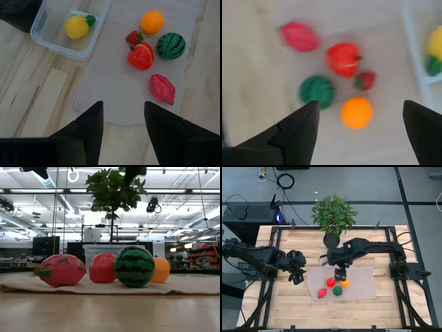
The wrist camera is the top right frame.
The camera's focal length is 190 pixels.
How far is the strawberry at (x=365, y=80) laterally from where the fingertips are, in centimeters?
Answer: Just about 2.0 centimeters to the right.
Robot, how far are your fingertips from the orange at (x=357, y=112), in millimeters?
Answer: It measures 204 millimeters.
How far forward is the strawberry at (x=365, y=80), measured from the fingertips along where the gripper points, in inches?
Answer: 7.8 inches more.
